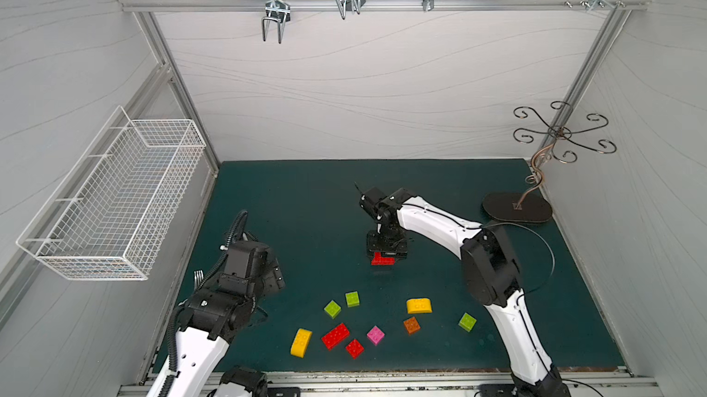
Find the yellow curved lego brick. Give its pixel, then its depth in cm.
(414, 305), 88.7 cm
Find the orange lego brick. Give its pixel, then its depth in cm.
(412, 324), 85.3 cm
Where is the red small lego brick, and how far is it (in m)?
(355, 348), 0.813 m
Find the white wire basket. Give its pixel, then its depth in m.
(111, 213), 0.699 m
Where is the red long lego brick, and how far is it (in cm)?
(333, 338), 82.6 cm
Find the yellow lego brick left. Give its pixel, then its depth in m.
(303, 337), 0.832 m
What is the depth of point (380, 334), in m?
0.841
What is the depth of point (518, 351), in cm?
63.2
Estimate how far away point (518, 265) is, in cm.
61.4
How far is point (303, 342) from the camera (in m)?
0.822
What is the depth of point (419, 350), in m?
0.838
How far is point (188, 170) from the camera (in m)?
0.754
